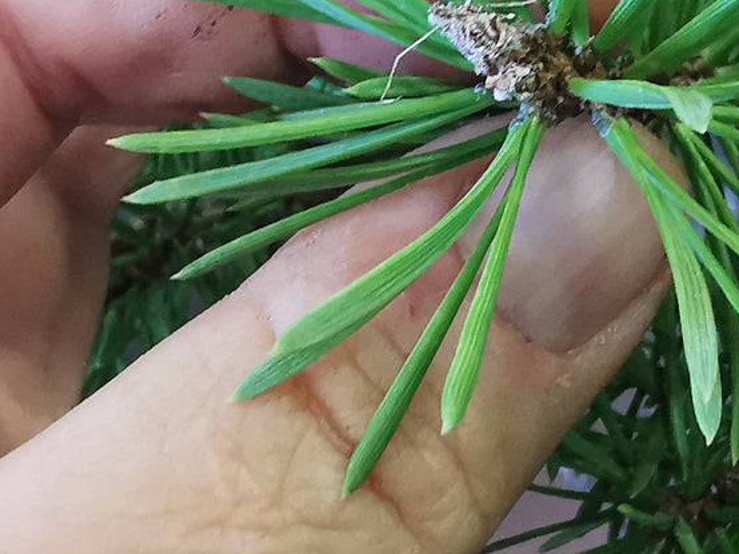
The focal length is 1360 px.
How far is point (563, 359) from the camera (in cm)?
11.5
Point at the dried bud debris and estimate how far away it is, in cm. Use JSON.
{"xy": [514, 58], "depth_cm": 9.6}
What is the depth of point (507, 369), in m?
0.113
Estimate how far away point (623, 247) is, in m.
0.111
